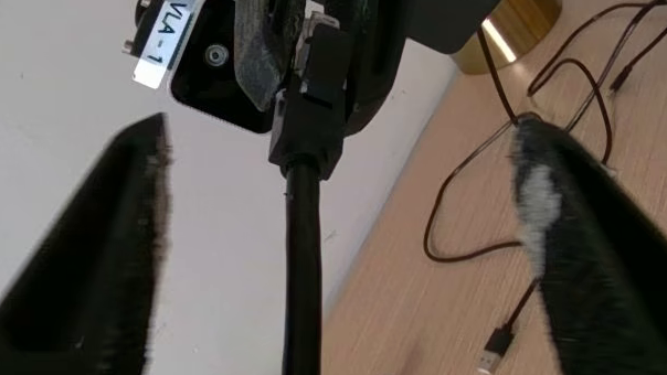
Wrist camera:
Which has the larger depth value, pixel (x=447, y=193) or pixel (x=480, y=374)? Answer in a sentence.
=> Pixel (x=447, y=193) is the more distant one.
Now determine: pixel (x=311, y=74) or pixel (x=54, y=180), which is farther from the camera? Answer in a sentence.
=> I think pixel (x=54, y=180).
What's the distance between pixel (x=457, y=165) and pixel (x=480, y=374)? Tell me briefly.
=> 22.1 centimetres or so.
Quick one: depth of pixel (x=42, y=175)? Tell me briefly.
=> 46.7 centimetres from the camera.
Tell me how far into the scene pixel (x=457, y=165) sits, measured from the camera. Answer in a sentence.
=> It's 63.7 centimetres away.
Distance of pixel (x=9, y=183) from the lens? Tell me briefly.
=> 45.2 centimetres from the camera.
